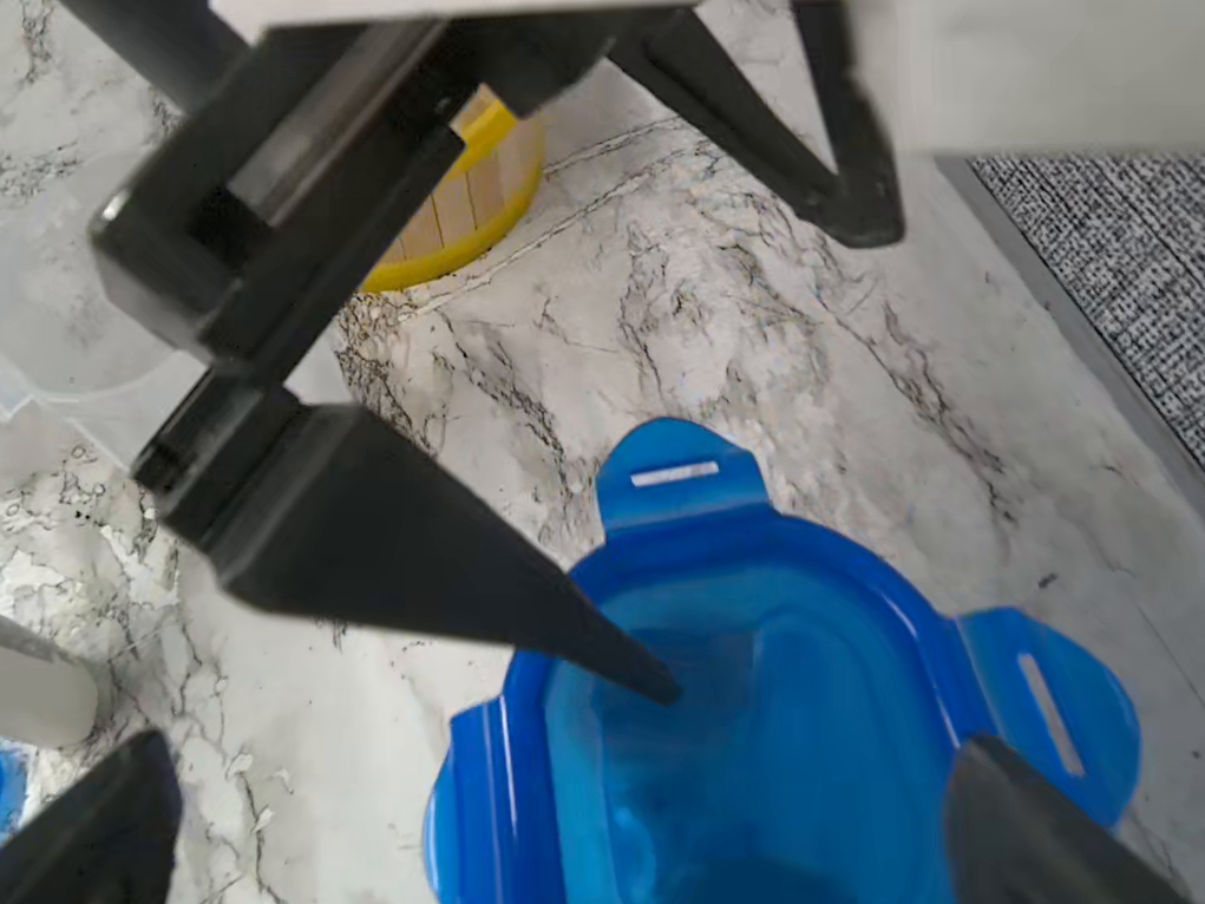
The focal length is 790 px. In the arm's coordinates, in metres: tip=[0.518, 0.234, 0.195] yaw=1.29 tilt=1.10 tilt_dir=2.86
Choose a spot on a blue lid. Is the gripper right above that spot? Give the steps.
Blue lid: at (700, 851)
Spot straight below the gripper: (569, 828)
Error right in the image ~ 0.020 m
Error up in the image ~ -0.002 m
Image right, in the arm's axes = (cos(yaw), sin(yaw)) = (cos(1.29), sin(1.29)) = (0.277, 0.961)
Image up, in the arm's axes = (-sin(yaw), cos(yaw)) = (-0.961, 0.277)
Move = error right * image right + error up * image up = 0.020 * (0.277, 0.961) + (-0.002) * (-0.961, 0.277) = (0.007, 0.019) m
New position = tip + move = (0.518, 0.234) + (0.007, 0.019) = (0.525, 0.253) m
Length of the move = sqrt(0.007**2 + 0.019**2) = 0.02025 m
Lined up (within 0.02 m)? 0.02025 >= 0.02, so no
